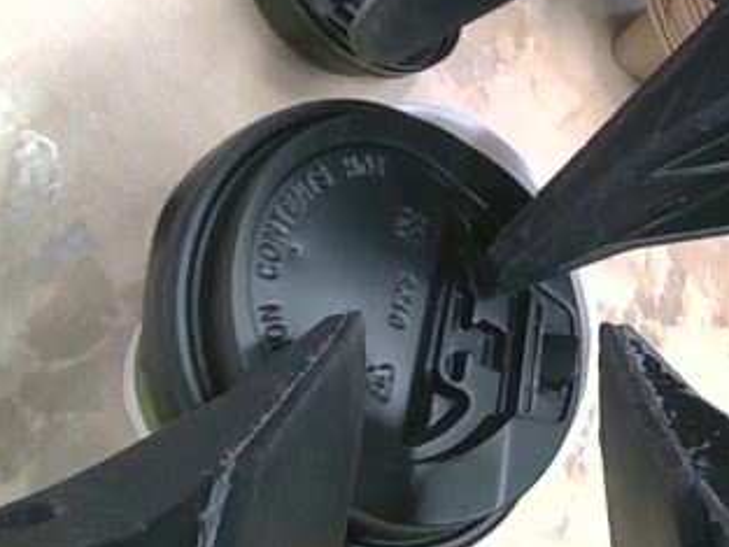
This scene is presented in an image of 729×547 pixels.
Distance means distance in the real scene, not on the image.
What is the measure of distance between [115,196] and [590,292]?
0.679 ft

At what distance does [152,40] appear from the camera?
0.981 ft

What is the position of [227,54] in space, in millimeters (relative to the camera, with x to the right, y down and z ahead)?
(-45, -74, 313)

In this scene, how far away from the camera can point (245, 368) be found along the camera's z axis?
5.94 inches

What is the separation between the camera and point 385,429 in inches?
6.32

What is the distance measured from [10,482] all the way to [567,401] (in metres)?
0.144

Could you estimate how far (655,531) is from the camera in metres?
0.085

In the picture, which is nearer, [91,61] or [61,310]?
[61,310]

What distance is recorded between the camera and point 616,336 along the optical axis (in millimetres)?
135

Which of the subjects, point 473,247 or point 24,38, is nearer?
point 473,247

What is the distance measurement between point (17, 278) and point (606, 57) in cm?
30.3

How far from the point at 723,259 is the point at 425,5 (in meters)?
0.320

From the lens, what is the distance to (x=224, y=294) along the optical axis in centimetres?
15.4

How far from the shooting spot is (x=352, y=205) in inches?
6.68

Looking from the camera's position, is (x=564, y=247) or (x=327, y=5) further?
(x=327, y=5)

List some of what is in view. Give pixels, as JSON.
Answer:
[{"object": "lid", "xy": [355, 303]}]

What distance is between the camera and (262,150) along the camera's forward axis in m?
0.167

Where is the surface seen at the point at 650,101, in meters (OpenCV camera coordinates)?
(0.047, -0.029, 0.144)
